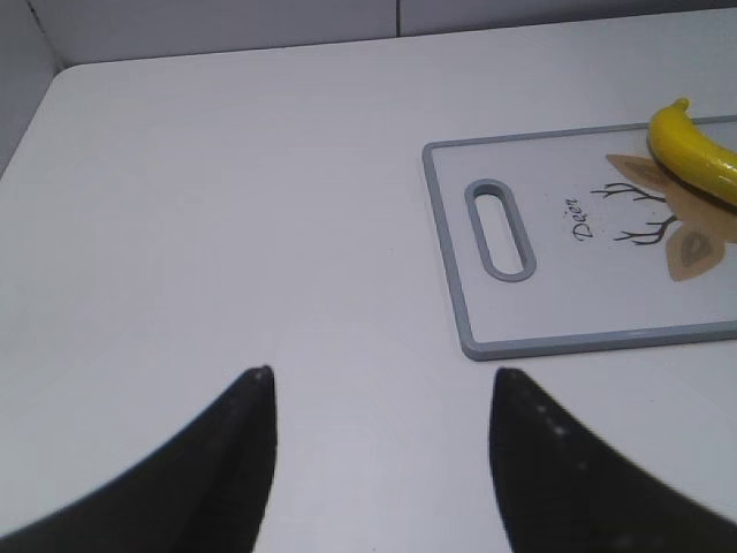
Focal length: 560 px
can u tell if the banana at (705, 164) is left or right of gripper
right
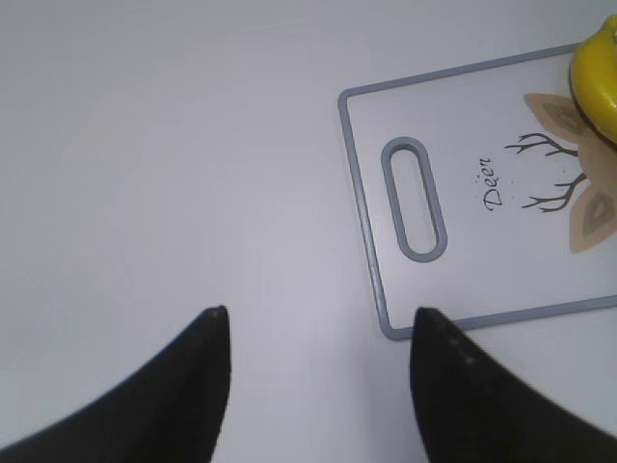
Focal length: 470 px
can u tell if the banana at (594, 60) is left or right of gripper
right
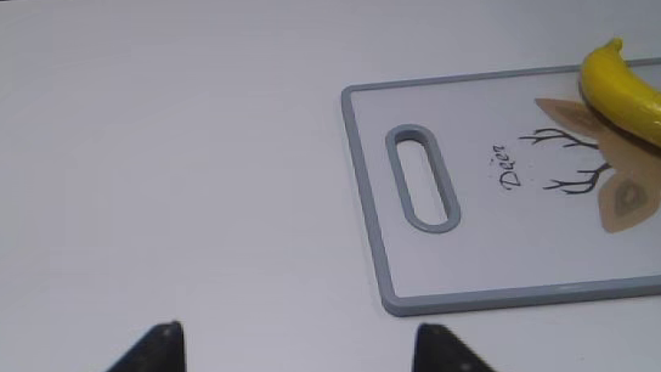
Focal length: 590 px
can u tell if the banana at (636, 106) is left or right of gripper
right
